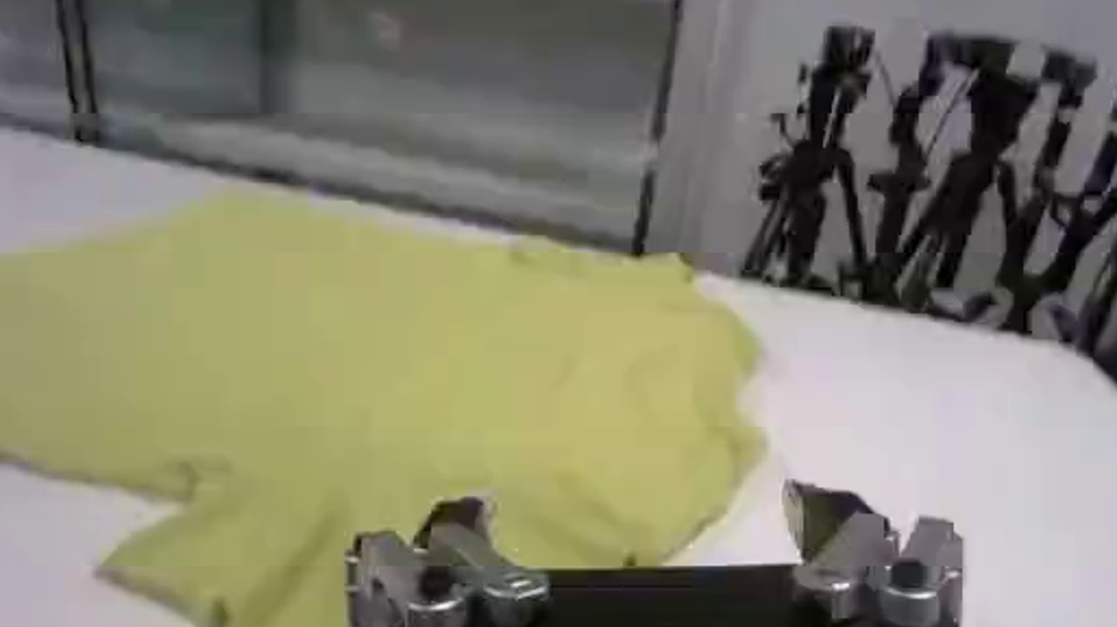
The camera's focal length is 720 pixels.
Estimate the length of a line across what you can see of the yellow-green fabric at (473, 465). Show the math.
Actual size ≈ 28.4 cm
Edge pixels: (31, 465), (745, 465)
Size in the image = 745 - 31 = 714 px
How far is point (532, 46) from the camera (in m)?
1.284
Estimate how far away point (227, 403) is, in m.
0.317
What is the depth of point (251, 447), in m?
0.290
